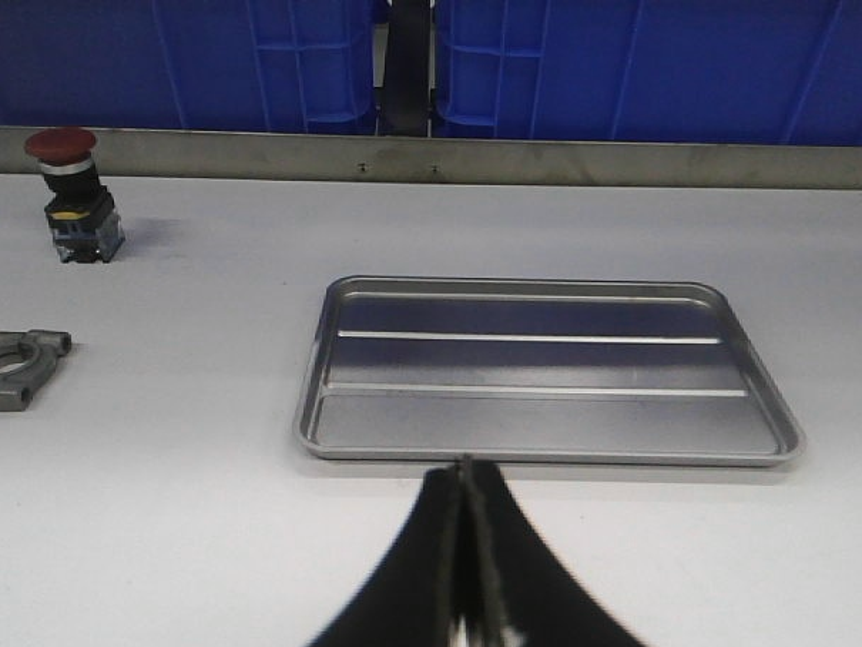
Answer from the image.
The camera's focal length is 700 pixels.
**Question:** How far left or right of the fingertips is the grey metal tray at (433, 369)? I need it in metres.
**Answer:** left: 0.013 metres

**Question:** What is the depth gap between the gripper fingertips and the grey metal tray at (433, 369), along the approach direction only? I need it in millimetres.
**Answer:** 241 millimetres

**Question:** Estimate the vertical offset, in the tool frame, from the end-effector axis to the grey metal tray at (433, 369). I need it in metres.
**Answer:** down: 0.081 metres

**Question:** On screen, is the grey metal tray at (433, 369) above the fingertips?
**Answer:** yes

